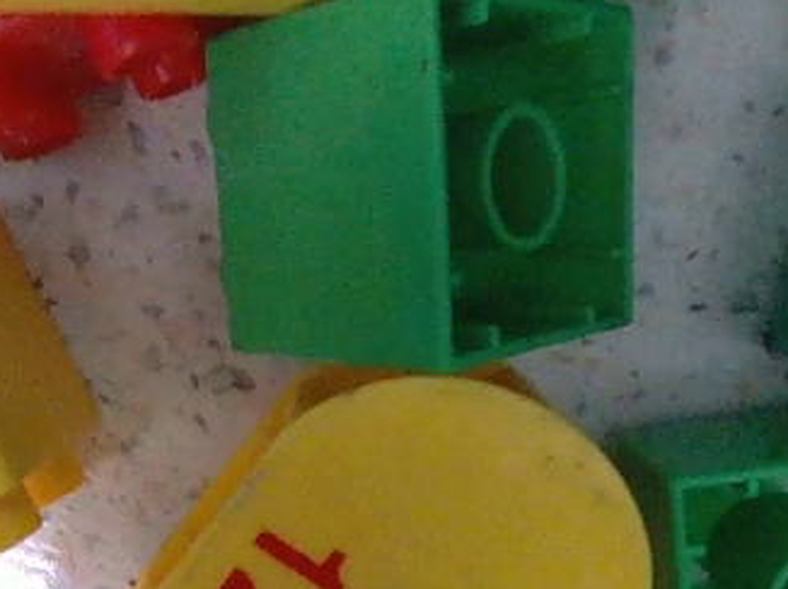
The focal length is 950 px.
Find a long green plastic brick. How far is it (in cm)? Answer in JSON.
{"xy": [421, 133], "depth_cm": 7.5}
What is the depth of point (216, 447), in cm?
11.4
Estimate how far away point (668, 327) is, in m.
0.108
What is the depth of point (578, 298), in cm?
9.6
